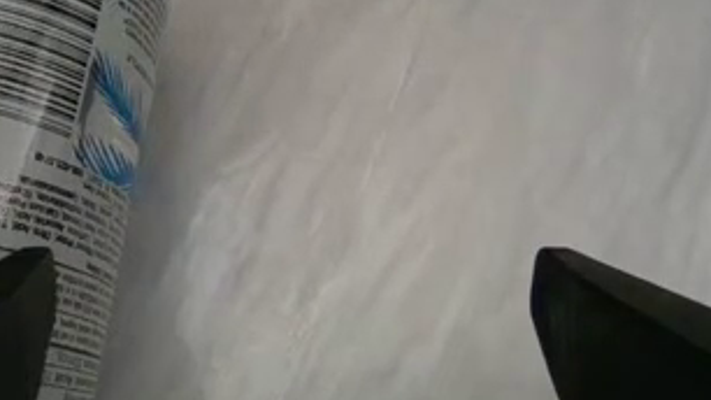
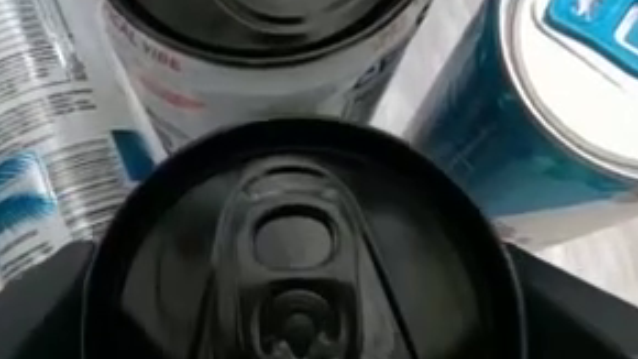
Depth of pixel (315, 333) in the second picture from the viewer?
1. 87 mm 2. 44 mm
1
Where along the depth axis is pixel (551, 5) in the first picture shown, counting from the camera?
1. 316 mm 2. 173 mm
2
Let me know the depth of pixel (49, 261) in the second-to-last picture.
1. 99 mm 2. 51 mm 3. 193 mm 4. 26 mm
1
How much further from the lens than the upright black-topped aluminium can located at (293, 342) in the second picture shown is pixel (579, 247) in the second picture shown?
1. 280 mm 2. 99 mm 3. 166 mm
3
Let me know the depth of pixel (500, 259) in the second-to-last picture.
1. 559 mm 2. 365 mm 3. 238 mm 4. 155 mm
4
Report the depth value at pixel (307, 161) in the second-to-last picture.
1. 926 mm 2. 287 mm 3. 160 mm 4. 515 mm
3
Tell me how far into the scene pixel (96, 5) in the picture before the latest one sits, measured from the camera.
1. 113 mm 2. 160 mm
1
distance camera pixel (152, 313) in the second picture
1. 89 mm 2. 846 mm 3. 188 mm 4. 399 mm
1
